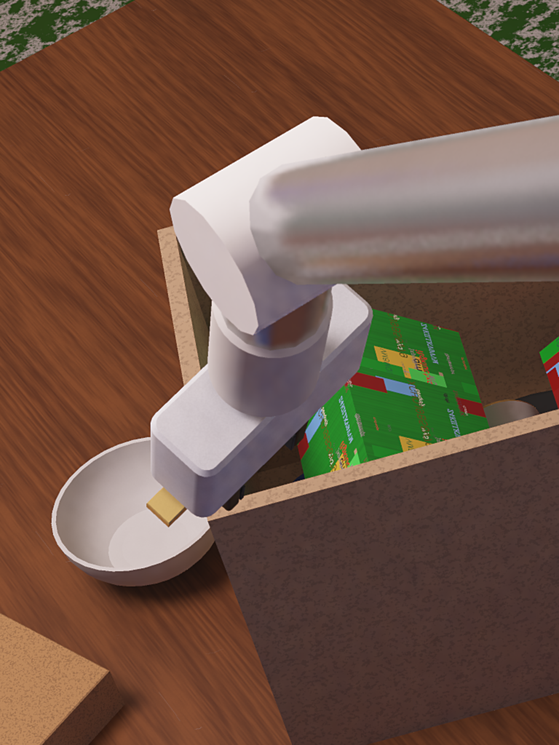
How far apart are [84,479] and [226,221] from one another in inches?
27.64

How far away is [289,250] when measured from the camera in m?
0.722

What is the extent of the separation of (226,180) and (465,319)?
63.8 centimetres

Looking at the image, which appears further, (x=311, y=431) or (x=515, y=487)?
(x=311, y=431)

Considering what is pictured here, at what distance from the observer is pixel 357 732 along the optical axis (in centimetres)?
125.7

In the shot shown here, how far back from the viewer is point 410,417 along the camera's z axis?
1230 millimetres

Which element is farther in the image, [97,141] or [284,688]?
[97,141]

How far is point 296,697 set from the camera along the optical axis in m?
1.227

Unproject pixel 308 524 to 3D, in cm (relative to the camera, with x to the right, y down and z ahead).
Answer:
(1.6, 8.2, 113.4)

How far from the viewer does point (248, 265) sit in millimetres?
752

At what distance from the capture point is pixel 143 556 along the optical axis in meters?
1.416

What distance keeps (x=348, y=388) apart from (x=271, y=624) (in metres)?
0.147

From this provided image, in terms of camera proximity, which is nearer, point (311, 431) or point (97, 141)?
point (311, 431)

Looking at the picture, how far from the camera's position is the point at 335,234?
0.675 metres

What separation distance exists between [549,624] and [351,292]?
0.358 metres

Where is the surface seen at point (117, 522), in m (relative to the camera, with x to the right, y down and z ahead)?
(-0.111, 0.103, 1.442)

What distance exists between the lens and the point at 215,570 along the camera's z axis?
139.7 cm

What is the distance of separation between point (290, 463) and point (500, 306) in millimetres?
186

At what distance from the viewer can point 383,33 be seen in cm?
180.7

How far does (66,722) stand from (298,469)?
0.845ft

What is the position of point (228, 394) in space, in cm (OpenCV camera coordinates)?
(-2.2, 1.0, 90.0)

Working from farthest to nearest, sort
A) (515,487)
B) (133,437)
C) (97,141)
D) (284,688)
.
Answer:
1. (97,141)
2. (133,437)
3. (284,688)
4. (515,487)

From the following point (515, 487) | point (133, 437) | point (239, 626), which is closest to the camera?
point (515, 487)
